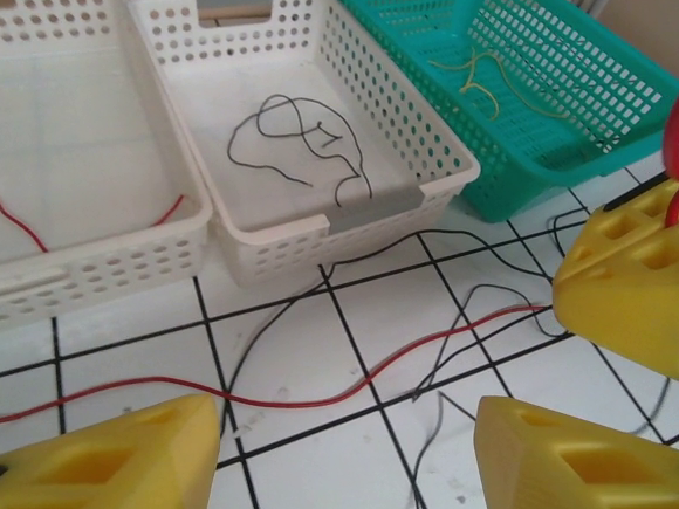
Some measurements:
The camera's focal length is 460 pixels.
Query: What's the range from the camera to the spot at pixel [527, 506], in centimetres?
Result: 7.1 centimetres.
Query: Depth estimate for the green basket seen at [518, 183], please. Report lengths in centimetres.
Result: 37.1 centimetres.
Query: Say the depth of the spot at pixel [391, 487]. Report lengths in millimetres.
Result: 301 millimetres.
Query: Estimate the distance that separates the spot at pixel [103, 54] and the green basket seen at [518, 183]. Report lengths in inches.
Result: 17.3 inches.
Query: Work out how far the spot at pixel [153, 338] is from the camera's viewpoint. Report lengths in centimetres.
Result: 32.9 centimetres.
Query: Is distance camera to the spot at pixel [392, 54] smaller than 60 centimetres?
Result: Yes.
